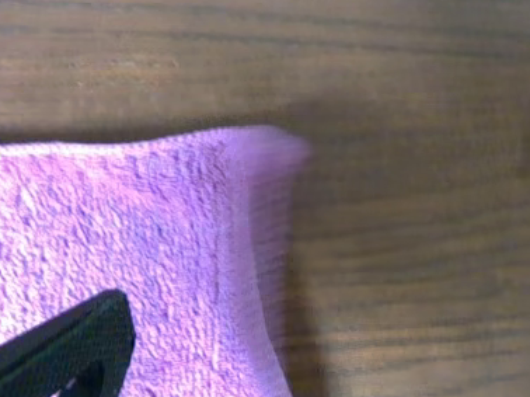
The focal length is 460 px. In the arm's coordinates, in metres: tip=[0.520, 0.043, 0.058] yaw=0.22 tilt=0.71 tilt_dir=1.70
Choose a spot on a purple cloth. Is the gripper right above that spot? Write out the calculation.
Purple cloth: at (34, 223)
Spot straight below the gripper: (319, 316)
Error right in the picture ~ -0.099 m
Error up in the picture ~ 0.030 m
Picture right, in the arm's axes = (cos(yaw), sin(yaw)) = (cos(0.22), sin(0.22)) = (0.976, 0.218)
Picture up, in the arm's axes = (-sin(yaw), cos(yaw)) = (-0.218, 0.976)
Move = error right * picture right + error up * picture up = -0.099 * (0.976, 0.218) + 0.030 * (-0.218, 0.976) = (-0.103, 0.008) m
Target = tip + move = (0.520, 0.043) + (-0.103, 0.008) = (0.417, 0.051) m
Distance to move = sqrt((-0.103)**2 + 0.008**2) = 0.103 m
Lined up (within 0.02 m)? 0.103 >= 0.02, so no
